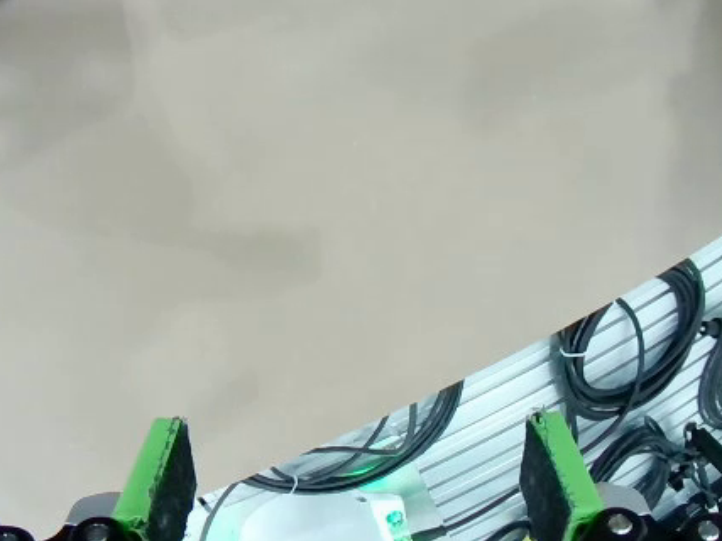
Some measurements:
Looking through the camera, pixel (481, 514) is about 24.3 inches away.
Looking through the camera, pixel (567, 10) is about 10.8 inches away.
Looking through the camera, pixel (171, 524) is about 4.5 inches away.
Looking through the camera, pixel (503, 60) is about 10.9 inches away.
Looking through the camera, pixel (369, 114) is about 10.7 inches away.
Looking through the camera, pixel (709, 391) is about 25.5 inches away.
